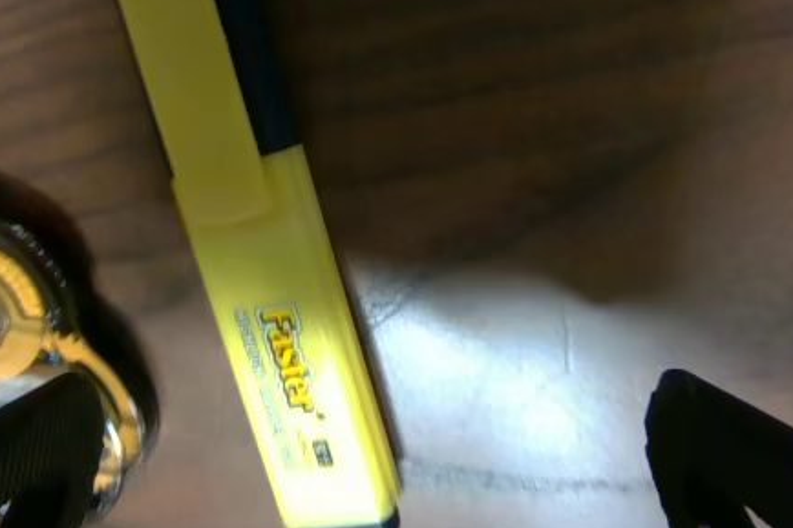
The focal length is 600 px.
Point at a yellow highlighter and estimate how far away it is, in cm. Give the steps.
Pixel: (242, 185)
Edge pixels: (201, 273), (326, 237)
Size in the image = √((326 − 201)² + (273 − 237)²) = 130 px
Real size ≈ 2.4 cm
Distance from the camera = focal length × real size / size in the image = 600 × 2.4 / 130 = 11.1 cm
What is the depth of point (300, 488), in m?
0.12
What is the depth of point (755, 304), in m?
0.11
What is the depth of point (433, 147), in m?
0.11
